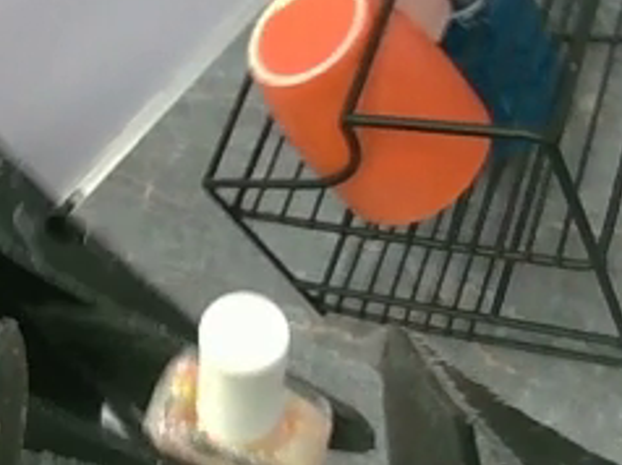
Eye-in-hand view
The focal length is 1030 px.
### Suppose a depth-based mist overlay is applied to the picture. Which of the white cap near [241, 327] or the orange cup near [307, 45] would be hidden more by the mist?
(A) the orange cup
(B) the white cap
(A) the orange cup

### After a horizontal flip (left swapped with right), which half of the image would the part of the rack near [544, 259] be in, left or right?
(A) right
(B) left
(B) left

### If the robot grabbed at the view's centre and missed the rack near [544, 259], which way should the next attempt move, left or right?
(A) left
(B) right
(B) right

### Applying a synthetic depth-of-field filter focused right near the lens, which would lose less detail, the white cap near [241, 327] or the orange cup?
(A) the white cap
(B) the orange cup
(A) the white cap

